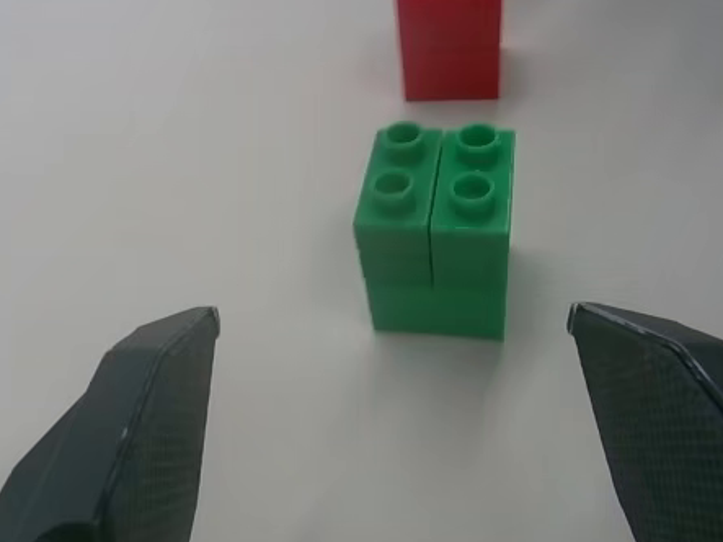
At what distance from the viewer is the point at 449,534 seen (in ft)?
0.372

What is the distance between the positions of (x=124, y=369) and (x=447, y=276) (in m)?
0.082

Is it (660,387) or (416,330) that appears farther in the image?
(416,330)

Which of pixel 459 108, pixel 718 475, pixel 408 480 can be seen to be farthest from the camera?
pixel 459 108

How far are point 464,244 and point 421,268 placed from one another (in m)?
0.012

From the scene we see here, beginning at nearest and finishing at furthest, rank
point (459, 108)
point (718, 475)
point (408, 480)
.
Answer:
point (718, 475) < point (408, 480) < point (459, 108)

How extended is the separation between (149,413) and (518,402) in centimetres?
8.7

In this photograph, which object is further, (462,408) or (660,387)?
(462,408)

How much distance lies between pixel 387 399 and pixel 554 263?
0.176 ft

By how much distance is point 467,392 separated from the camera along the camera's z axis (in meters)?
0.137

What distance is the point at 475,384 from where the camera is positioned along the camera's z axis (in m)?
0.138

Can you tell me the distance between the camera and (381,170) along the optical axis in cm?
13.9

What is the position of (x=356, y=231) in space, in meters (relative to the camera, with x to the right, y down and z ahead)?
(-0.001, -0.008, 0.135)

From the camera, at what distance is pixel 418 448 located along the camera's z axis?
129 mm

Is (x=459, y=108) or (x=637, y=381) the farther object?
(x=459, y=108)

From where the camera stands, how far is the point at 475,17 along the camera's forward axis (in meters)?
0.193

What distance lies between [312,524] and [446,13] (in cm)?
15.0

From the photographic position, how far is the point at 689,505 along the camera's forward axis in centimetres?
7.2

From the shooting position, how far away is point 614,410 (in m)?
0.089

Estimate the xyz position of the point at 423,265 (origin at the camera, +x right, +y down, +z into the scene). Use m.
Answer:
(0.013, -0.001, 0.137)

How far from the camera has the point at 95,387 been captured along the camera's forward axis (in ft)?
0.224

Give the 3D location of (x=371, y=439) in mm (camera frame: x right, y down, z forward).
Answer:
(2, 35, 131)
